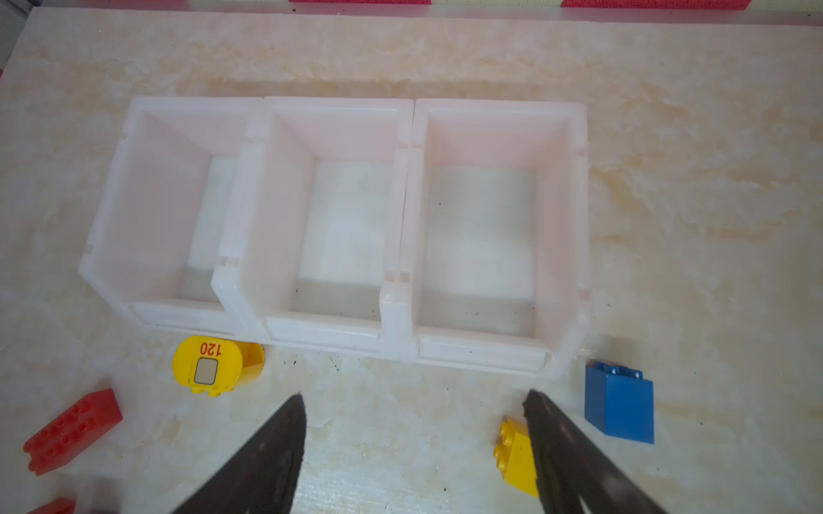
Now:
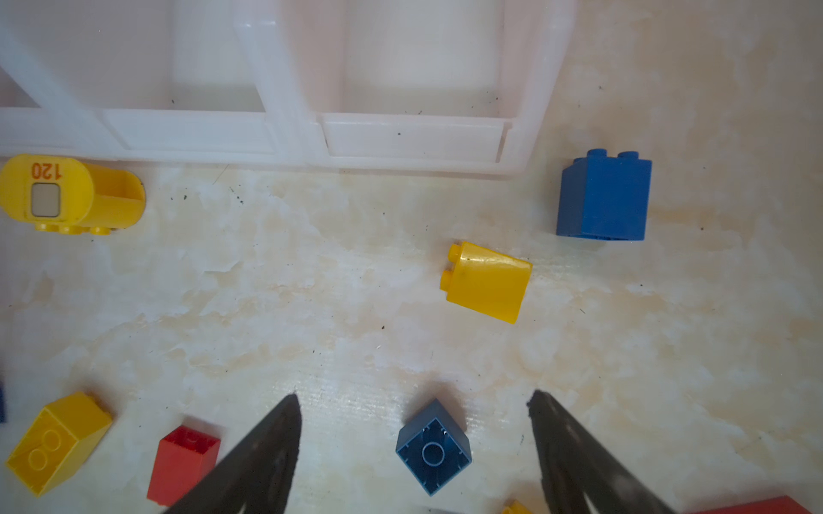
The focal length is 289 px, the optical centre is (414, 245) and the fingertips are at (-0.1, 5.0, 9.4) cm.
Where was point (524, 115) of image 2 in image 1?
[560, 352]
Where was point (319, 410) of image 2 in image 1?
out of view
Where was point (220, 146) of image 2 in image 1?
[340, 344]
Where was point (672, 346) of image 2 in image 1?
out of view
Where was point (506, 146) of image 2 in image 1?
[547, 366]
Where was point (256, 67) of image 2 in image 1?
[386, 316]
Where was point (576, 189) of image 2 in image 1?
[598, 393]
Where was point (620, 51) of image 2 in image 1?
[621, 280]
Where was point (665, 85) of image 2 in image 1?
[657, 307]
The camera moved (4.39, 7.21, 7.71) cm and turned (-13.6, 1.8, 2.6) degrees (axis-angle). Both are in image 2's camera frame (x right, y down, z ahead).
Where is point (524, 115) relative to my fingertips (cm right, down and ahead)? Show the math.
Match in image 1: (560, 352)
Lens distortion: small, but non-square pixels can throw off triangulation
Depth ≈ 13.2 cm
Right of the camera ≈ 5.0 cm
Down from the camera ≈ -5.5 cm
Offset = (right, down, depth) − fingertips = (5.0, -5.5, 13.2) − (-0.1, 5.0, 9.4) = (5.1, -10.5, 3.8) cm
If I closed now, would that point be between the fingertips? no
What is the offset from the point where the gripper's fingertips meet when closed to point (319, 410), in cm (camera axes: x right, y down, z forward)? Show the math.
Match in image 1: out of view, so can't triangulate
Depth ≈ 19.4 cm
Right of the camera ≈ -6.4 cm
Down from the camera ≈ 10.5 cm
Offset = (right, down, depth) − fingertips = (-6.4, 10.5, 19.4) − (-0.1, 5.0, 9.4) = (-6.3, 5.5, 10.0) cm
If I closed now, would that point be between the fingertips? no
